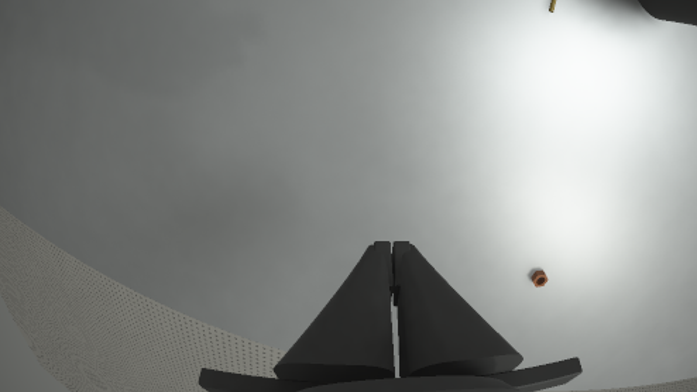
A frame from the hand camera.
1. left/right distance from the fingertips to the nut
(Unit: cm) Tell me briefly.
Looks like 13.9 cm right.
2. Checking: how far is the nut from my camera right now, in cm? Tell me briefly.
Around 24.0 cm.
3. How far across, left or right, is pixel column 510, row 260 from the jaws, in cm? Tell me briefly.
Around 11.1 cm right.
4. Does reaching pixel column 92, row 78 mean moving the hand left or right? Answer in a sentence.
The answer is left.
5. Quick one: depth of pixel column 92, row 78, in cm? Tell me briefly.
Close to 24.4 cm.
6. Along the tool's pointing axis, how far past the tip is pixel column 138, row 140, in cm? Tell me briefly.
Around 14.4 cm forward.
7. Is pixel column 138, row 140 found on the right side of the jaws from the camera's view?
no
